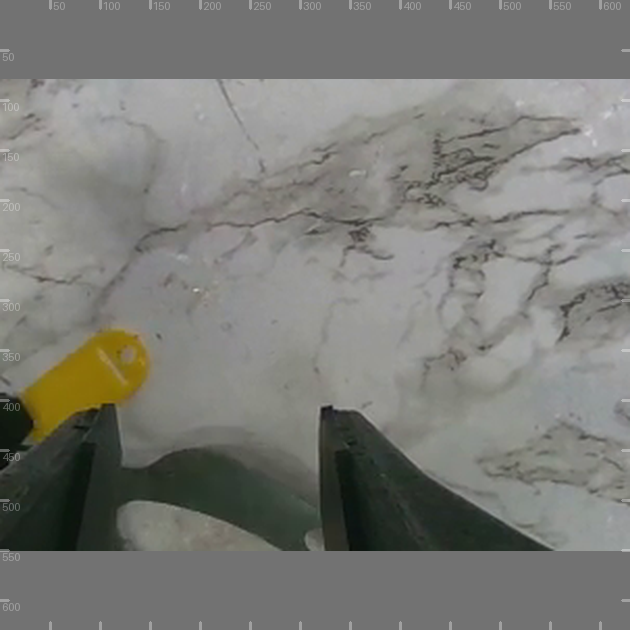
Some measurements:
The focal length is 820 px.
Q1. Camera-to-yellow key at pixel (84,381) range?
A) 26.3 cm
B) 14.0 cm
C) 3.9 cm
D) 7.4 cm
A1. A

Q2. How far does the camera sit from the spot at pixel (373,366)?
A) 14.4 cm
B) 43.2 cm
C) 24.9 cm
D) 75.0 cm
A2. C

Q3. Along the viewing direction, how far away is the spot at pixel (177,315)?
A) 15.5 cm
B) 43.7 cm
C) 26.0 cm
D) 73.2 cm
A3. C

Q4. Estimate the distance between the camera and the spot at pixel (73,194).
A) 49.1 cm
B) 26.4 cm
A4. B

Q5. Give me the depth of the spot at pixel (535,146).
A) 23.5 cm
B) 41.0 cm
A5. A

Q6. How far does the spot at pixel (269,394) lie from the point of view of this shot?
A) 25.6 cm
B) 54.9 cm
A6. A

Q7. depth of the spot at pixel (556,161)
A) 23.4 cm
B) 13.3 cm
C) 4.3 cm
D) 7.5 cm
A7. A

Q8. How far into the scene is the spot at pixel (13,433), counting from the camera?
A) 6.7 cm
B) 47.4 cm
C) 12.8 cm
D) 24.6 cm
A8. D

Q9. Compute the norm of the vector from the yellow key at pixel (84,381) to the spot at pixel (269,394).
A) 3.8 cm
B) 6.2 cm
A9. B

